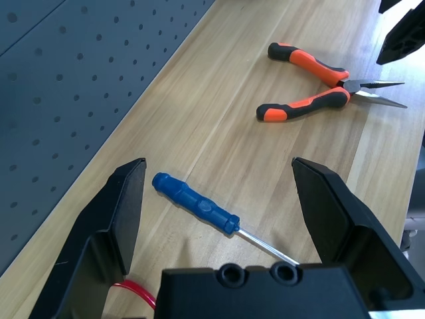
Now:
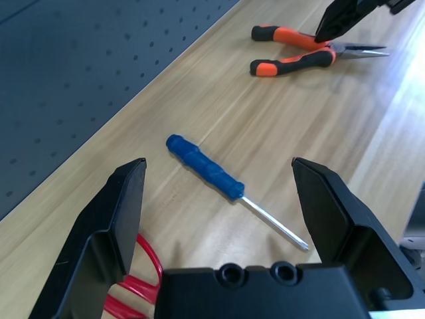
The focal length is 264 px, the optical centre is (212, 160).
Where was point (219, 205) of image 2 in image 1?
[216, 240]
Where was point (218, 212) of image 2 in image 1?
[217, 248]
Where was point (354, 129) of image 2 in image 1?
[339, 140]
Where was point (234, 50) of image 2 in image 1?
[208, 70]
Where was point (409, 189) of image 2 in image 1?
[401, 195]
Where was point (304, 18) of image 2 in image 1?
[274, 26]
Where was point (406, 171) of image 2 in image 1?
[396, 177]
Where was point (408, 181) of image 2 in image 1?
[399, 186]
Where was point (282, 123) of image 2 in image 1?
[267, 143]
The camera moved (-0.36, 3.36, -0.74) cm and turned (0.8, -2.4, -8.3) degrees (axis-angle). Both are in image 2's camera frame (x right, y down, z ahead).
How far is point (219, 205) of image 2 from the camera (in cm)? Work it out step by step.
Same point in image 1: (216, 240)
Lens distortion: small
With the camera's turn undone = (216, 240) rotated by (-0.8, 2.4, 8.3) degrees = (215, 245)
Disparity in y = 245 - 205 = 40 px
Pixels from centre = 245 - 160 = 85 px
Depth = (focal length * move down - pixels from centre * move ahead) / disparity = (264 * 3.36 - 85 * (-0.74)) / 40 = (887.04 - (-62.9)) / 40 = 949.94 / 40 = 23.7 cm
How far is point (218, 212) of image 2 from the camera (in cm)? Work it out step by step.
Same point in image 1: (217, 248)
Lens distortion: small
With the camera's turn undone = (217, 248) rotated by (-0.8, 2.4, 8.3) degrees = (215, 253)
Disparity in y = 253 - 212 = 41 px
Pixels from centre = 253 - 160 = 93 px
Depth = (focal length * move down - pixels from centre * move ahead) / disparity = (264 * 3.36 - 93 * (-0.74)) / 41 = (887.04 - (-68.82)) / 41 = 955.86 / 41 = 23.3 cm
